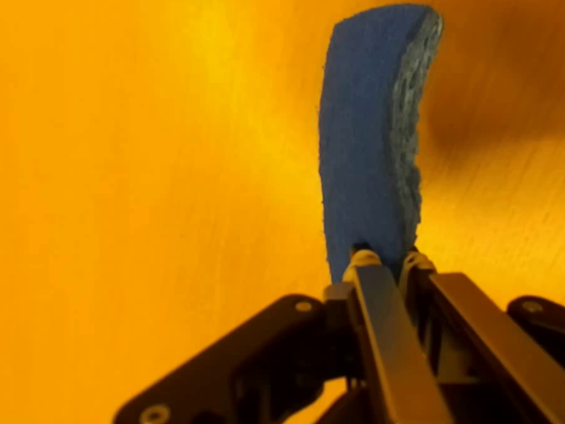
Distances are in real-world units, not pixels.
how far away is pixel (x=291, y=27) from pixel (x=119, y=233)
8.4 inches
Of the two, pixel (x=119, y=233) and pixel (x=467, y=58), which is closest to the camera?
pixel (x=467, y=58)
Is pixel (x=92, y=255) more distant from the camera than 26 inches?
no
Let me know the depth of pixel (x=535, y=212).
9.1 inches
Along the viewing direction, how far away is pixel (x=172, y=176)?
13.1 inches
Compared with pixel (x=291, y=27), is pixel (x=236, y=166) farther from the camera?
yes
